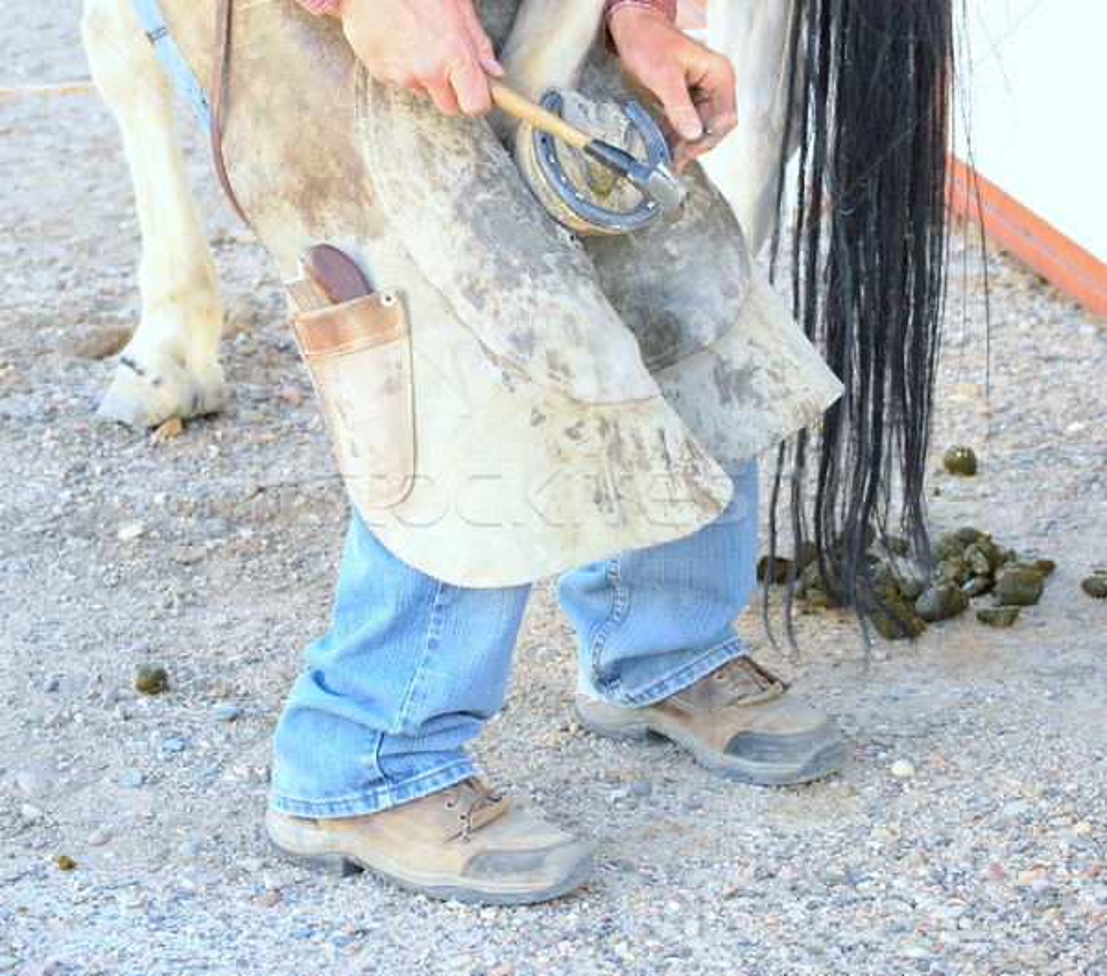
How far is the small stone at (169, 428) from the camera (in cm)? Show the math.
Endpoints: (150, 437), (183, 424)
True size ~ 6.8 cm
Size in pixels = sqrt((183 - 150)**2 + (437 - 424)**2) = 35 px
Focal length ~ 3240 px
Depth = focal length * true size / size in pixels = 3240 * 6.8 / 35 = 629.5 cm
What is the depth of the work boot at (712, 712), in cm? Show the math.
Endpoints: (577, 693), (826, 776)
True size ~ 33.5 cm
Size in pixels = sqrt((826 - 577)**2 + (776 - 693)**2) = 262 px
Depth = focal length * true size / size in pixels = 3240 * 33.5 / 262 = 414.3 cm
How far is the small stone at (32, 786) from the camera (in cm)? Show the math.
Endpoints: (15, 783), (54, 783)
True size ~ 4.9 cm
Size in pixels = 54 - 15 = 39 px
Depth = focal length * true size / size in pixels = 3240 * 4.9 / 39 = 407.1 cm
